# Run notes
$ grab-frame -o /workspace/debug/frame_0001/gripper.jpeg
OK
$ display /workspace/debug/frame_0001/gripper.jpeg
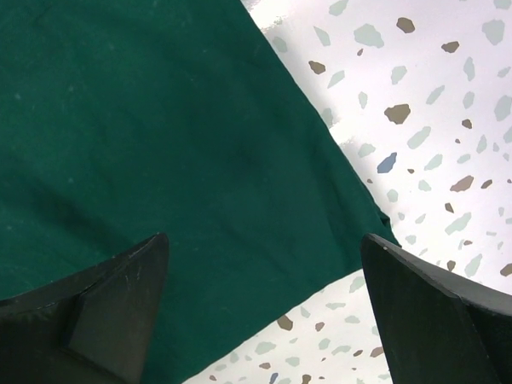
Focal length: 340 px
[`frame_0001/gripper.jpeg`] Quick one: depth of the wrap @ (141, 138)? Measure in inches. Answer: About 9.2 inches
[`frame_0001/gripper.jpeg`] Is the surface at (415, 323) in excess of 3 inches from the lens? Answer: Yep
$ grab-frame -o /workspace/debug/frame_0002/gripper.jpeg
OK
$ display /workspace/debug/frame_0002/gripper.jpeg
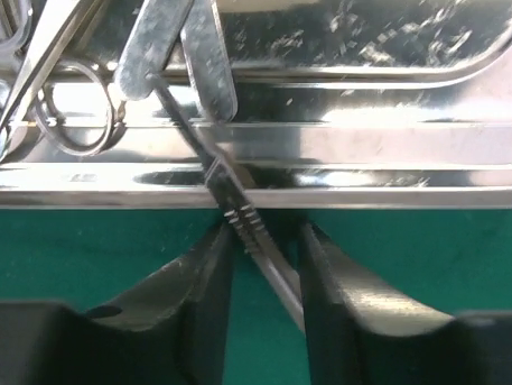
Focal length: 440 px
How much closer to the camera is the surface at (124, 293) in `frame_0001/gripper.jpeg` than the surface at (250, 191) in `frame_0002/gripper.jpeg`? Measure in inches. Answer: 1.3 inches
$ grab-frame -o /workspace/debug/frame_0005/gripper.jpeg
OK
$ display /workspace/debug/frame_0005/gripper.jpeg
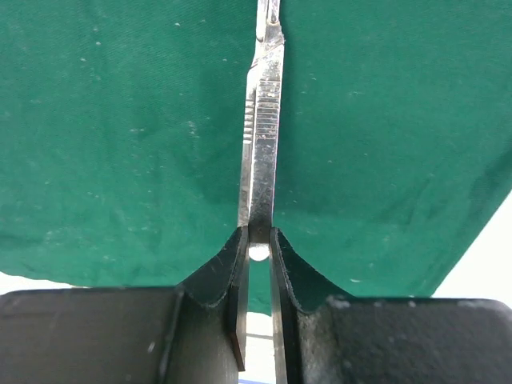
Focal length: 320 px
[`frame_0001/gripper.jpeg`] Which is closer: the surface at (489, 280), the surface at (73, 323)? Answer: The surface at (73, 323)
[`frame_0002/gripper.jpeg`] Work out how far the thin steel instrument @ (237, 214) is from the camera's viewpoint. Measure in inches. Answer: About 5.3 inches
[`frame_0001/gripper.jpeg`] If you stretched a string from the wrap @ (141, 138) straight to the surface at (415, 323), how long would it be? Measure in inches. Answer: About 7.9 inches
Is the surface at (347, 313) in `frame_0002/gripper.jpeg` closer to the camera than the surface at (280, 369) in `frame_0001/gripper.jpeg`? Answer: Yep
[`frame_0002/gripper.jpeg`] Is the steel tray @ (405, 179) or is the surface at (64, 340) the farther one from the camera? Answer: The steel tray @ (405, 179)
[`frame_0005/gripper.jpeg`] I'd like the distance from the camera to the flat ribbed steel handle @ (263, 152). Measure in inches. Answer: About 5.3 inches
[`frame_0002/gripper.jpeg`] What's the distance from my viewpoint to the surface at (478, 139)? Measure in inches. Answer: About 5.2 inches
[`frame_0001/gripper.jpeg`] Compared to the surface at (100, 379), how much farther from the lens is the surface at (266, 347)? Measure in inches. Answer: About 8.7 inches
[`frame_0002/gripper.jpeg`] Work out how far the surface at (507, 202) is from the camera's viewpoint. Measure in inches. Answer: About 5.4 inches
